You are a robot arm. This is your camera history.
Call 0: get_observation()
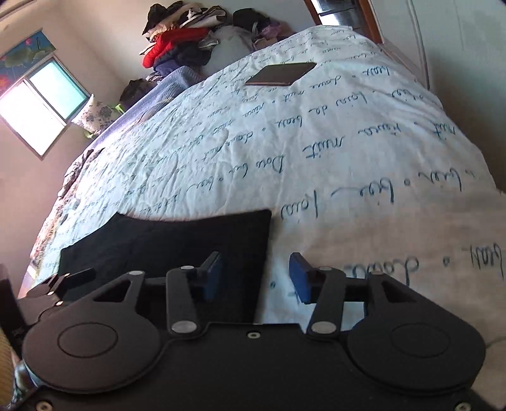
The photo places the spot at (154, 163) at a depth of 448 mm.
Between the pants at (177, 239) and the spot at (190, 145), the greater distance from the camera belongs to the spot at (190, 145).
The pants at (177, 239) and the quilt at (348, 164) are 184 mm apart.
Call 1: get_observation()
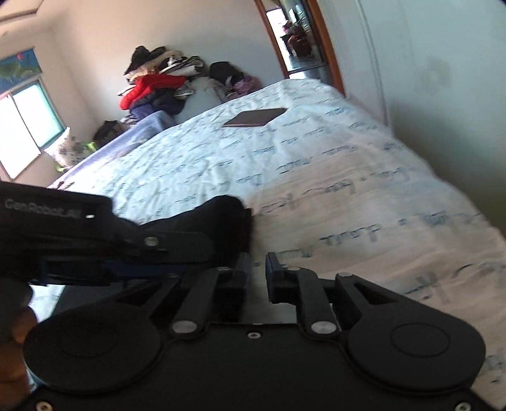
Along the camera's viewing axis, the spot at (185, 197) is 330 mm out.
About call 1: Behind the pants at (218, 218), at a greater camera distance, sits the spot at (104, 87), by 2164 mm.
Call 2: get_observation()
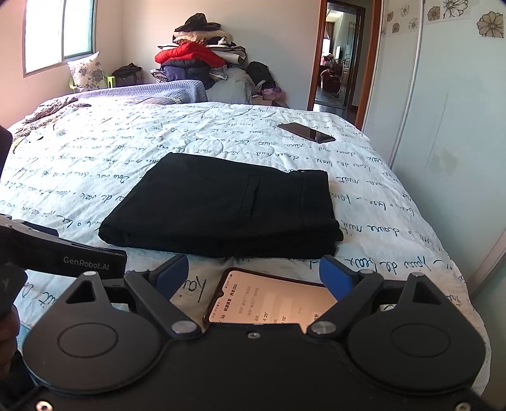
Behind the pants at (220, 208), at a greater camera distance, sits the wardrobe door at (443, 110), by 255 mm.
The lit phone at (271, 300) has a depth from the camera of 203 mm.
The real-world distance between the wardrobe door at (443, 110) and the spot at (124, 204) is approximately 890 mm.
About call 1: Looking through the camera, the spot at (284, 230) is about 205 mm away.
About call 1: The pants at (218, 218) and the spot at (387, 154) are 190 mm apart.
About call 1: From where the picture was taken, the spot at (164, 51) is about 2075 mm away.
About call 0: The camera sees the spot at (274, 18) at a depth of 1862 mm.
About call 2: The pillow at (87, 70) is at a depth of 1772 mm.
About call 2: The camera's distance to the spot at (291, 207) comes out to 294 mm.
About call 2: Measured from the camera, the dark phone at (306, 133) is 601 mm away.
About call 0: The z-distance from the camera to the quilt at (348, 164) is 188 mm.
